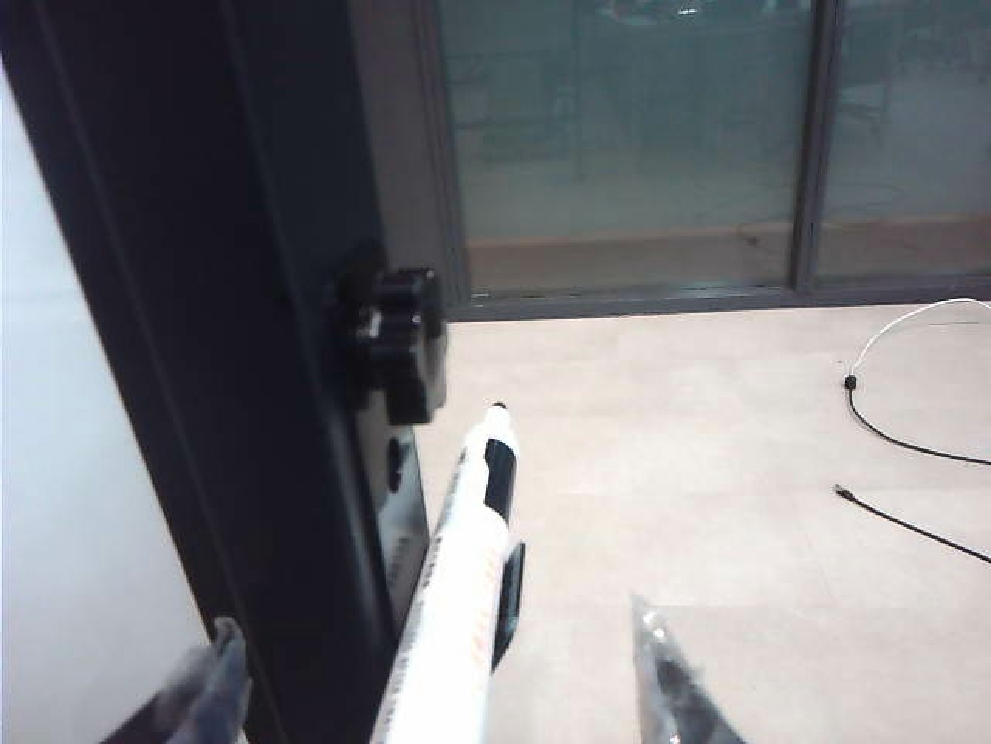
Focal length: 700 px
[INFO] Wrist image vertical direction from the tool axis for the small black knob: up
